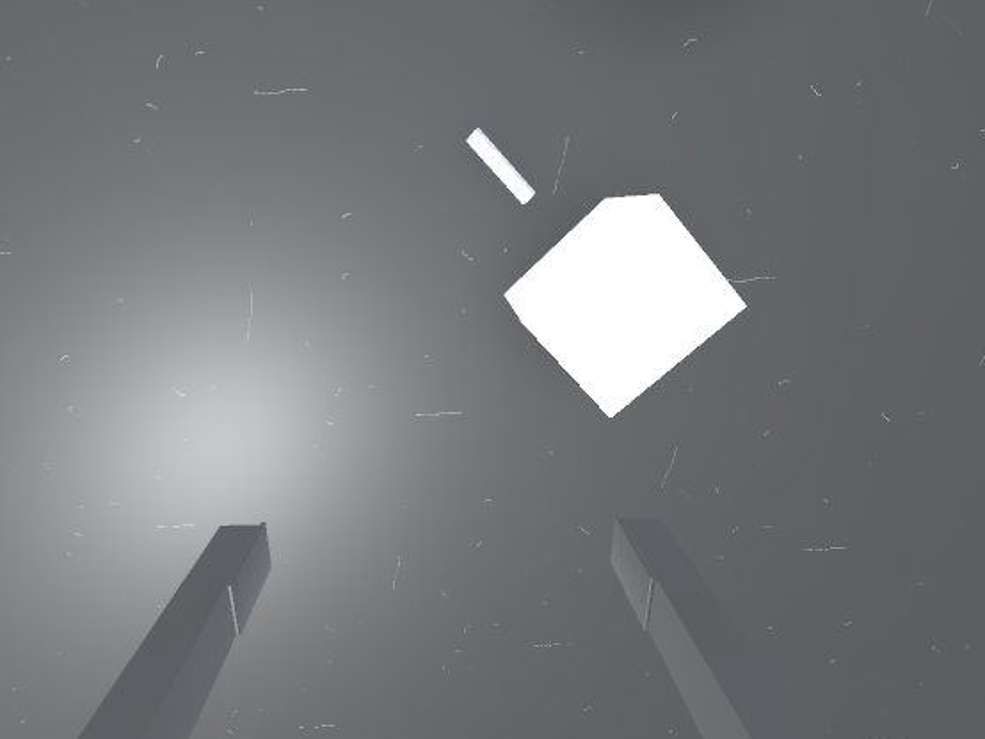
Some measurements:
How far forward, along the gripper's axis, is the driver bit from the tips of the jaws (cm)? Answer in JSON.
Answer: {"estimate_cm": 20.1}
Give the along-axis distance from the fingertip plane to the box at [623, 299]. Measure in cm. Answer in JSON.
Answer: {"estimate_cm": 11.6}
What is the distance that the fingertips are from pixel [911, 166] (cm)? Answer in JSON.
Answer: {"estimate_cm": 34.8}
